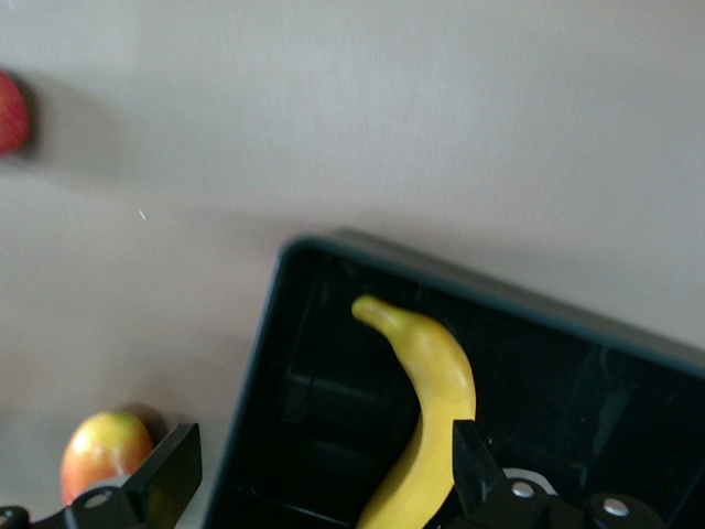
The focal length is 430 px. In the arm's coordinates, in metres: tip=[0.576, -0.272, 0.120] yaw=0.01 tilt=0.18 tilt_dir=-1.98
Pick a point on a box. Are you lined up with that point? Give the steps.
Box: at (590, 401)
Spot straight below the gripper: (354, 314)
Gap right in the image ≈ 0.160 m
Gap up in the image ≈ -0.063 m
Image right, in the arm's axes = (cos(yaw), sin(yaw)) = (cos(0.01), sin(0.01)) = (1.000, 0.010)
Image up, in the arm's axes = (-sin(yaw), cos(yaw)) = (-0.010, 1.000)
Move = gap right × image right + gap up × image up = 0.160 × (1.000, 0.010) + (-0.063) × (-0.010, 1.000) = (0.161, -0.061) m
Target = tip + move = (0.576, -0.272) + (0.161, -0.061) = (0.737, -0.333) m
Length of the move = √(0.161² + (-0.061)²) = 0.172 m
Lined up (within 0.02 m)? 0.172 ≥ 0.02, so no
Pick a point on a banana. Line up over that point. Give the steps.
Banana: at (412, 493)
Spot straight below the gripper: (354, 314)
Gap right in the image ≈ 0.038 m
Gap up in the image ≈ -0.106 m
Image right, in the arm's axes = (cos(yaw), sin(yaw)) = (cos(0.01), sin(0.01)) = (1.000, 0.010)
Image up, in the arm's axes = (-sin(yaw), cos(yaw)) = (-0.010, 1.000)
Move = gap right × image right + gap up × image up = 0.038 × (1.000, 0.010) + (-0.106) × (-0.010, 1.000) = (0.039, -0.106) m
Target = tip + move = (0.576, -0.272) + (0.039, -0.106) = (0.615, -0.378) m
Length of the move = √(0.039² + (-0.106)²) = 0.113 m
Lined up before moving (within 0.02 m)? 0.113 ≥ 0.02, so no
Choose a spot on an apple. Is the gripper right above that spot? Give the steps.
Apple: at (111, 443)
Spot straight below the gripper: (354, 314)
Gap right in the image ≈ -0.161 m
Gap up in the image ≈ -0.078 m
Image right, in the arm's axes = (cos(yaw), sin(yaw)) = (cos(0.01), sin(0.01)) = (1.000, 0.010)
Image up, in the arm's axes = (-sin(yaw), cos(yaw)) = (-0.010, 1.000)
Move = gap right × image right + gap up × image up = -0.161 × (1.000, 0.010) + (-0.078) × (-0.010, 1.000) = (-0.160, -0.080) m
Target = tip + move = (0.576, -0.272) + (-0.160, -0.080) = (0.416, -0.352) m
Length of the move = √((-0.160)² + (-0.080)²) = 0.179 m
Lined up (within 0.02 m)? 0.179 ≥ 0.02, so no
